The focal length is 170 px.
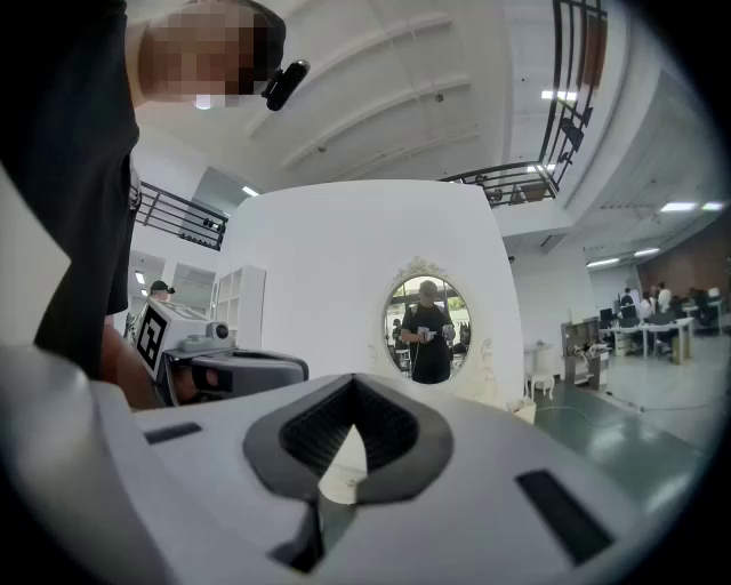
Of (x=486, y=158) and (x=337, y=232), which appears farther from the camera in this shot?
(x=486, y=158)

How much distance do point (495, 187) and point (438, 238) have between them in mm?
2662

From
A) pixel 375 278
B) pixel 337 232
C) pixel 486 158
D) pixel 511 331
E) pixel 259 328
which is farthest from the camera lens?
pixel 486 158

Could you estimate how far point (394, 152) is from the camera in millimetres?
3781

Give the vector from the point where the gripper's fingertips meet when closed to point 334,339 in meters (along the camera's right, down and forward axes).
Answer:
(-0.171, 0.262, 0.992)

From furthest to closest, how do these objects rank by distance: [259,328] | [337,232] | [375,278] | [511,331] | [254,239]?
[254,239], [259,328], [337,232], [375,278], [511,331]

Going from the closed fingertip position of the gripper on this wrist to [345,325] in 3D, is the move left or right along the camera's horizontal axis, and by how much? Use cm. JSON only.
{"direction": "left", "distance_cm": 9.3}

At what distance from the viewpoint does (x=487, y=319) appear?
0.726 m

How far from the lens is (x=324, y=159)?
394.9 cm

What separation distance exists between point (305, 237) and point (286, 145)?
423.4 centimetres

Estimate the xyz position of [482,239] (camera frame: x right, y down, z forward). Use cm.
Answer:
(65.7, -28.4, 80.3)

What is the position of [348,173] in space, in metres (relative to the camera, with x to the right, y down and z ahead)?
(-0.350, -3.358, 4.317)

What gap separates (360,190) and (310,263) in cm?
72.2

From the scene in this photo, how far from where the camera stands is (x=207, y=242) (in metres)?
2.949

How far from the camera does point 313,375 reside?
1.123 metres

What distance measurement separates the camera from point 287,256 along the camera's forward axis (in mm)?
1546

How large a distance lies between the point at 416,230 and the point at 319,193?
109.1 cm

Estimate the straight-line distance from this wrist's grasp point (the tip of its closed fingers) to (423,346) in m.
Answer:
0.854

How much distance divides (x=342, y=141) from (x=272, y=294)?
4.331 metres

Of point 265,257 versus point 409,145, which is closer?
point 265,257

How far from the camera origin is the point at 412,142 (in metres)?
3.512

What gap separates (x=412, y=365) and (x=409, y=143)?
16.692ft

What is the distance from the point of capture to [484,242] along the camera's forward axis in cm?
79.5

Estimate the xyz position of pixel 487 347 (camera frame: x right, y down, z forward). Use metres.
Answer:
(0.585, 0.262, 0.679)

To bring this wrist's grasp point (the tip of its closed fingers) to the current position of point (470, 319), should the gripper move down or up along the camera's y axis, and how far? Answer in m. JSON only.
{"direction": "down", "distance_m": 0.083}

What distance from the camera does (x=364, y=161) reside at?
13.241ft

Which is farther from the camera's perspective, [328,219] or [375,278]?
[328,219]
